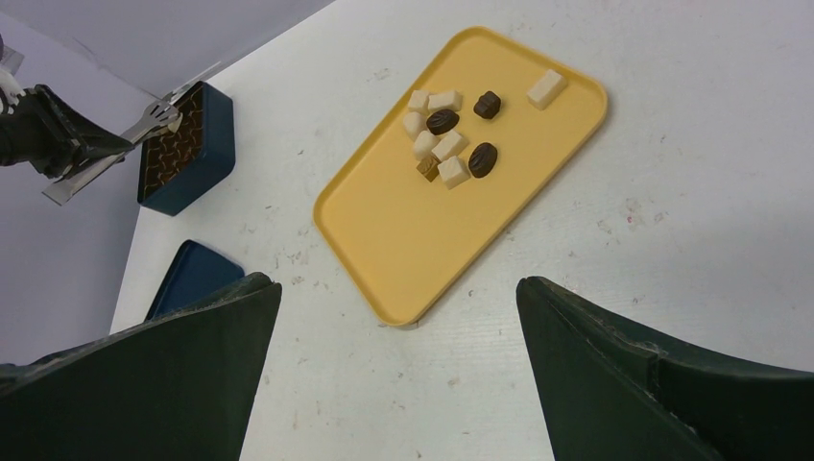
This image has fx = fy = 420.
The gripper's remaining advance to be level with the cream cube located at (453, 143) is 27 cm.
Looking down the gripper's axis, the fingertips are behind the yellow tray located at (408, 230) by 21 cm.
